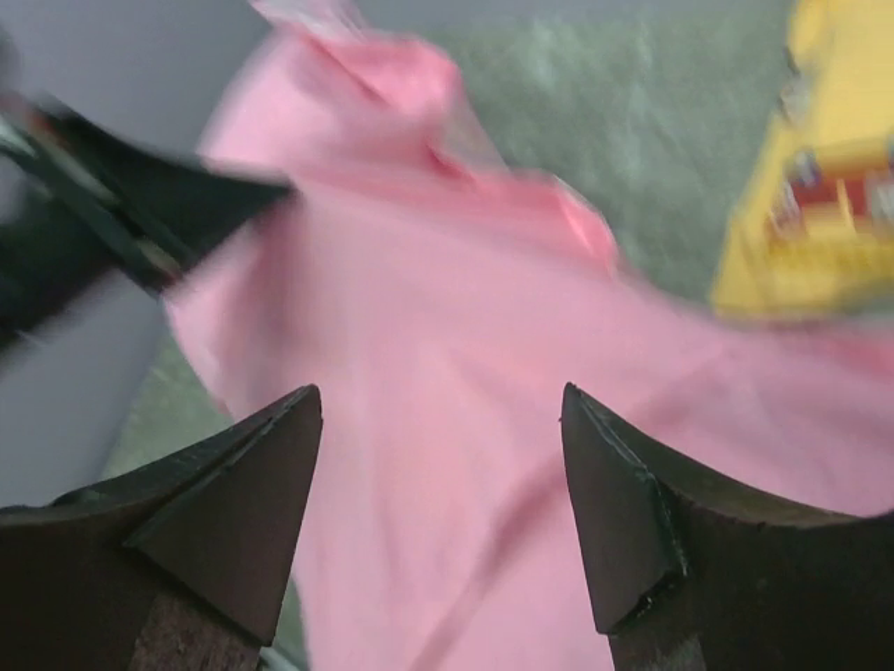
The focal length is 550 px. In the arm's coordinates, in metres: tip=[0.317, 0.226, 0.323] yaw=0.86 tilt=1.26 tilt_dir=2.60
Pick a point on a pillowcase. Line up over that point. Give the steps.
Pillowcase: pixel (461, 364)
Spot straight below the gripper: (651, 483)
Offset right in the picture ≈ -0.057 m
Offset up in the picture ≈ 0.049 m
Picture right, in the arm's axes = (cos(yaw), sin(yaw)) = (cos(0.86), sin(0.86)) = (0.652, 0.758)
Picture up, in the arm's axes = (-sin(yaw), cos(yaw)) = (-0.758, 0.652)
Move = offset right × picture right + offset up × picture up = -0.057 × (0.652, 0.758) + 0.049 × (-0.758, 0.652) = (-0.074, -0.011) m
Target = tip + move = (0.317, 0.226) + (-0.074, -0.011) = (0.243, 0.215) m
Distance to move = √((-0.074)² + (-0.011)²) = 0.075 m
Lined up before the move (within 0.02 m)? 0.075 ≥ 0.02, so no
